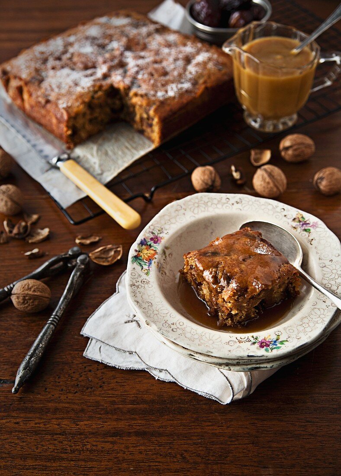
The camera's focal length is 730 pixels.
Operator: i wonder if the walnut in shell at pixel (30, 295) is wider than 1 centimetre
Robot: Yes
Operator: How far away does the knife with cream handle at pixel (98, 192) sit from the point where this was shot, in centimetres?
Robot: 82.4 centimetres
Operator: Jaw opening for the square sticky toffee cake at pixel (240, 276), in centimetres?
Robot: 8.8 centimetres
